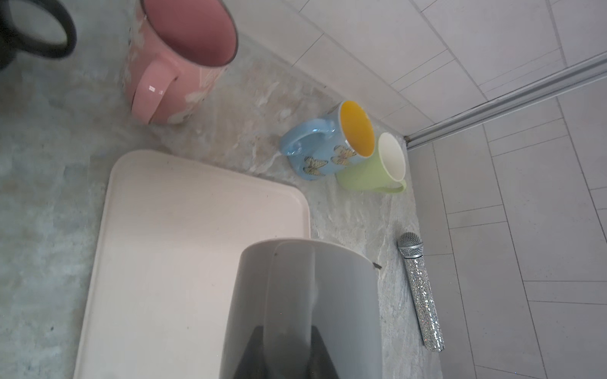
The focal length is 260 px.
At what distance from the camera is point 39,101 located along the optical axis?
212mm

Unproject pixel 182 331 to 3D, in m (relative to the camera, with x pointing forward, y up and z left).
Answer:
(0.255, -0.136, 0.124)

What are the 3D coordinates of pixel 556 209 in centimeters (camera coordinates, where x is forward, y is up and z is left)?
(56.1, -3.8, -51.4)

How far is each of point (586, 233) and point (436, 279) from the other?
11.49 inches

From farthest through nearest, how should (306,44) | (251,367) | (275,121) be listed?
1. (306,44)
2. (275,121)
3. (251,367)

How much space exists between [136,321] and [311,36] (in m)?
0.468

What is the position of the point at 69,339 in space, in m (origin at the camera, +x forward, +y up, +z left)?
(0.196, -0.115, 0.192)

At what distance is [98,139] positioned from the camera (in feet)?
0.779

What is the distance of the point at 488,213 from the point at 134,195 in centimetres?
72.6

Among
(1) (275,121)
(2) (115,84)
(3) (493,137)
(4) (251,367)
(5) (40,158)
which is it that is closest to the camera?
(4) (251,367)

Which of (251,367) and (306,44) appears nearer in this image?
(251,367)

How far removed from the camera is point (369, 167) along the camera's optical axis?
1.427ft

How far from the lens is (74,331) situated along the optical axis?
0.199 m

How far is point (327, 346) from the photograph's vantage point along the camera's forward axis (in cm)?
8.3

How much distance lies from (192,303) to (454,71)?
621 millimetres

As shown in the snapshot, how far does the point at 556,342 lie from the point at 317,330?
0.695 meters

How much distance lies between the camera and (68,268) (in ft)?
0.671

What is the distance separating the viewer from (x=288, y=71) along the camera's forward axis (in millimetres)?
458

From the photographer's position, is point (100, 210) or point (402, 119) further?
point (402, 119)

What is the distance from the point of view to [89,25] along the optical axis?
0.834 feet

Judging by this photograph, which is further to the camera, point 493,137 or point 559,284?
point 493,137

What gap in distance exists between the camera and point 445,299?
67.3cm

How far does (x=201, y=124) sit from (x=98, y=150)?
11.5 centimetres
